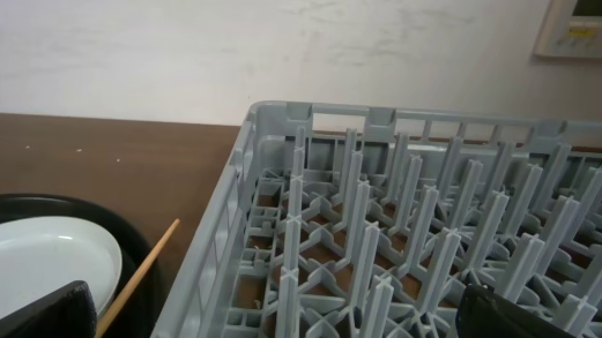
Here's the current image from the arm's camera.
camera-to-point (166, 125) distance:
60.9 cm
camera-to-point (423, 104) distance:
60.5 cm
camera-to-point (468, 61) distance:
57.4 cm
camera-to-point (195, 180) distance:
46.6 cm
